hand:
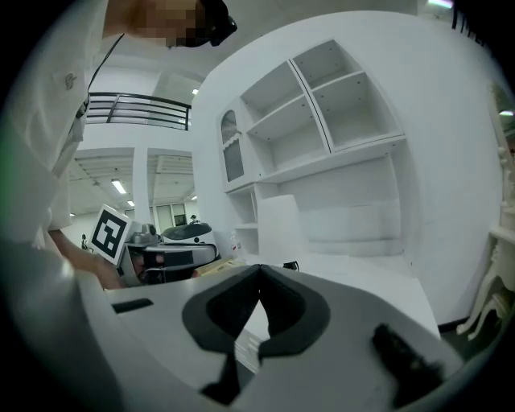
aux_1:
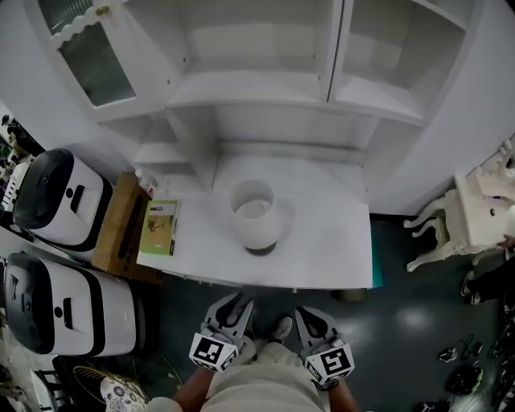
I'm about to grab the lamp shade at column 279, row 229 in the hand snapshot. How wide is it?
4.8 in
